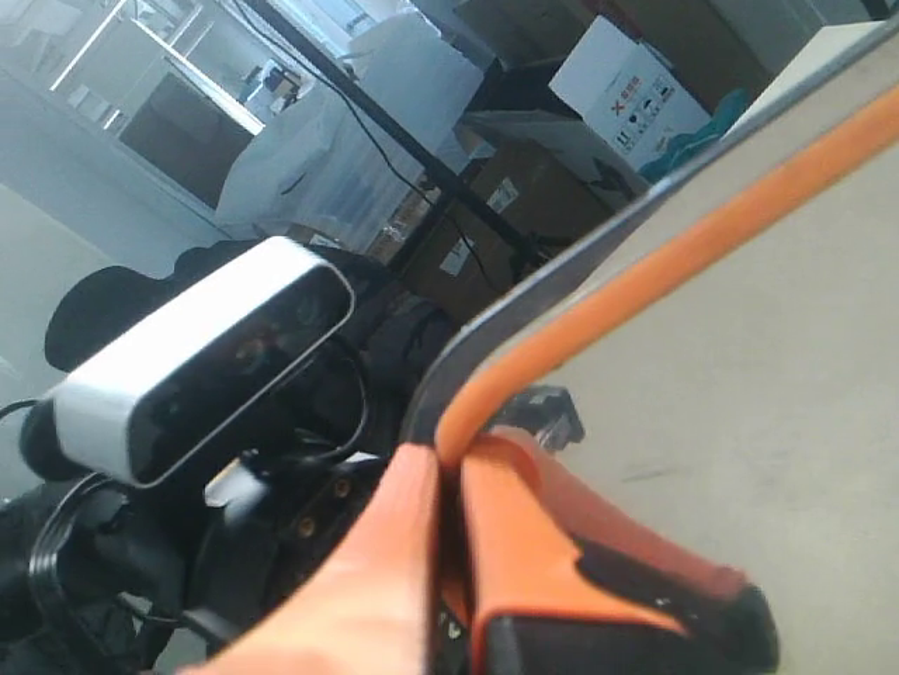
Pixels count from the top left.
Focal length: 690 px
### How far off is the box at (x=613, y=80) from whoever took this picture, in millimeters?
From the lens, the box at (x=613, y=80) is about 1537 mm away.

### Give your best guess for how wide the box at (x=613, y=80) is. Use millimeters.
Measured across, the box at (x=613, y=80) comes to 214 mm.

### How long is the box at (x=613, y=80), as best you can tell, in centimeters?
Along its longest axis, the box at (x=613, y=80) measures 30.6 cm.

